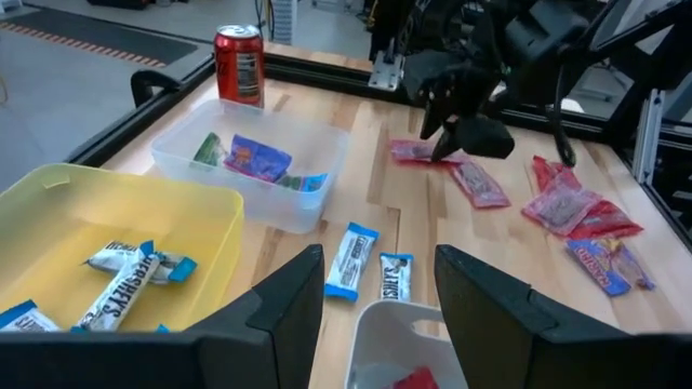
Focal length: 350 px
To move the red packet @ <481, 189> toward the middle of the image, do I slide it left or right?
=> left
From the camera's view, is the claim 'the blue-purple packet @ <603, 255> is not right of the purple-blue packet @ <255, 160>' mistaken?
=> yes
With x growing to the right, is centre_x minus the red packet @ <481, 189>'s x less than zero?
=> yes
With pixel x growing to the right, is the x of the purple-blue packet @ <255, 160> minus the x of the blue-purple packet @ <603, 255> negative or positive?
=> negative
